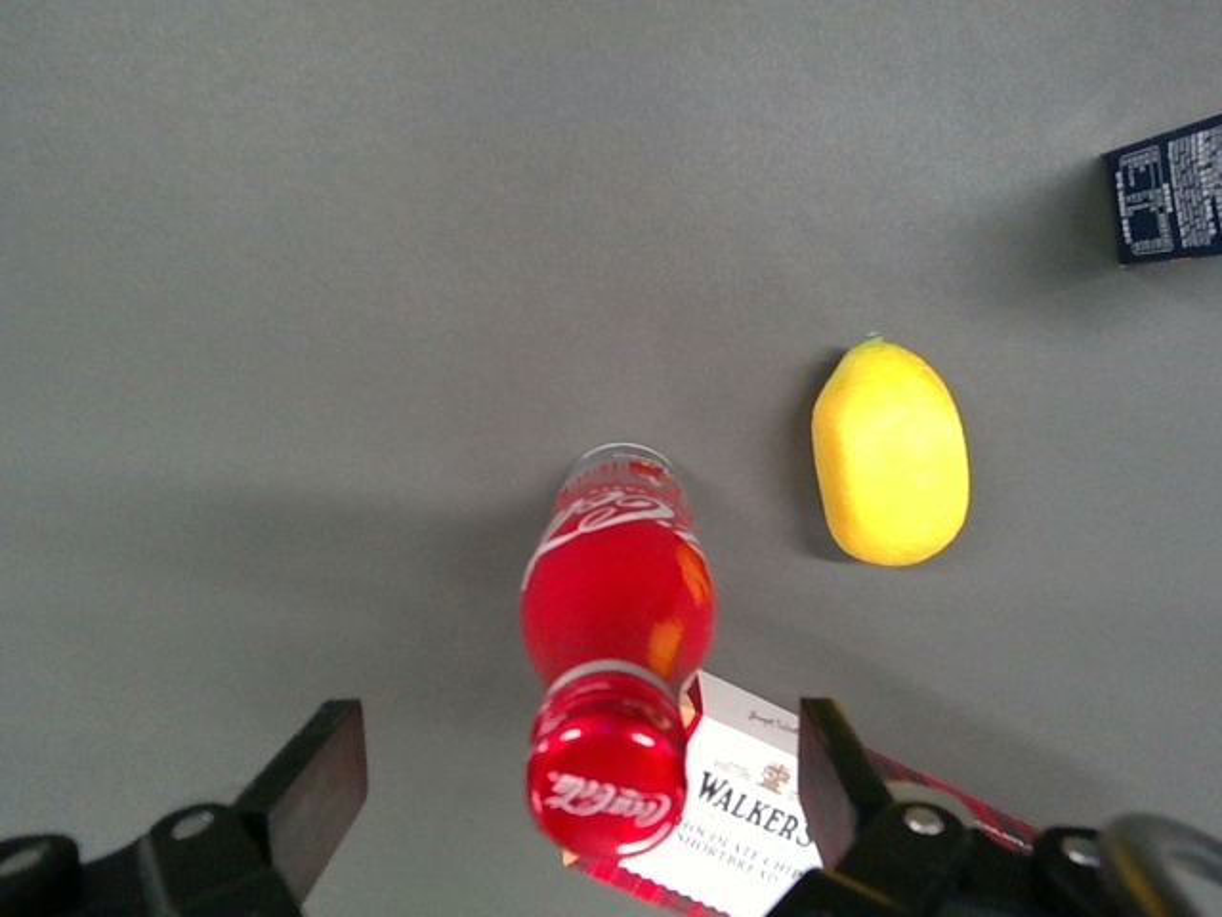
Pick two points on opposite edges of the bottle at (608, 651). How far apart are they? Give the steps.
Real size ≈ 4.3 cm
Opposite edges: (527, 651), (707, 651)
Size in the image = 707 − 527 = 180 px
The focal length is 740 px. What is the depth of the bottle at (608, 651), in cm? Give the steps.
Depth = focal length × real size / size in the image = 740 × 4.3 / 180 = 17.7 cm
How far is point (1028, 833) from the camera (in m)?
0.318
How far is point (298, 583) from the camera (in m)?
0.305
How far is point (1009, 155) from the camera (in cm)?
27.6
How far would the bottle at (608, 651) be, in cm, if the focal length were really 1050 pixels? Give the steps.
Depth = focal length × real size / size in the image = 1050 × 4.3 / 180 = 25.1 cm
